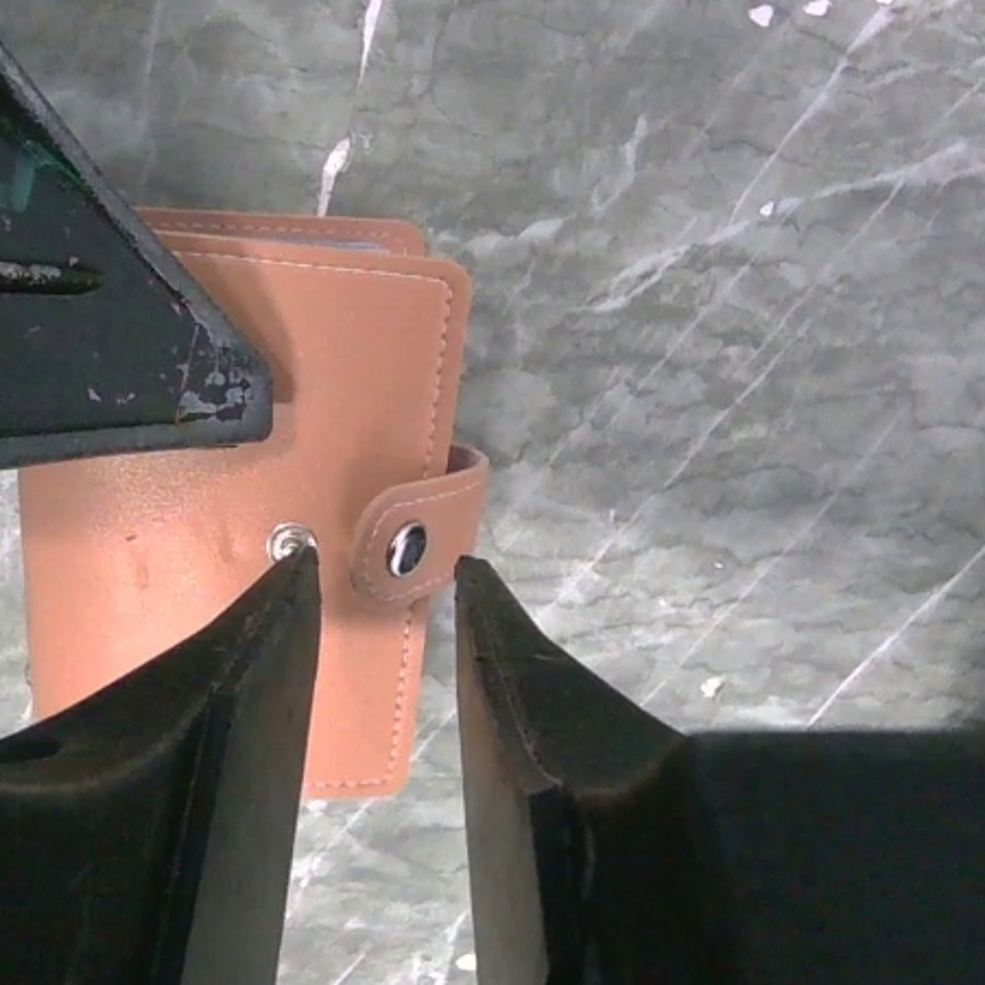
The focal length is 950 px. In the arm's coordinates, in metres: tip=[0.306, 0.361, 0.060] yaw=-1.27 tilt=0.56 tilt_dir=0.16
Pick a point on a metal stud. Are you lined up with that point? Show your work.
Metal stud: pixel (411, 538)
Where the gripper would land: (379, 543)
Error right in the image ≈ 0.006 m
Error up in the image ≈ -0.001 m
Image right, in the arm's axes = (cos(yaw), sin(yaw)) = (cos(-1.27), sin(-1.27)) = (0.296, -0.955)
Image up, in the arm's axes = (-sin(yaw), cos(yaw)) = (0.955, 0.296)
Move = error right × image right + error up × image up = 0.006 × (0.296, -0.955) + (-0.001) × (0.955, 0.296) = (0.001, -0.006) m
Goal = tip + move = (0.306, 0.361) + (0.001, -0.006) = (0.307, 0.355) m
Distance to move = √(0.001² + (-0.006)²) = 0.006 m
Lined up (within 0.02 m)? 0.006 < 0.02, so yes
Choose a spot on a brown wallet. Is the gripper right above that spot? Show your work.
Brown wallet: pixel (153, 527)
Where the gripper would land: (379, 543)
Error right in the image ≈ -0.038 m
Error up in the image ≈ 0.001 m
Image right, in the arm's axes = (cos(yaw), sin(yaw)) = (cos(-1.27), sin(-1.27)) = (0.296, -0.955)
Image up, in the arm's axes = (-sin(yaw), cos(yaw)) = (0.955, 0.296)
Move = error right × image right + error up × image up = -0.038 × (0.296, -0.955) + 0.001 × (0.955, 0.296) = (-0.010, 0.037) m
Goal = tip + move = (0.306, 0.361) + (-0.010, 0.037) = (0.296, 0.398) m
Distance to move = √((-0.010)² + 0.037²) = 0.038 m
Lined up (within 0.02 m)? 0.038 ≥ 0.02, so no
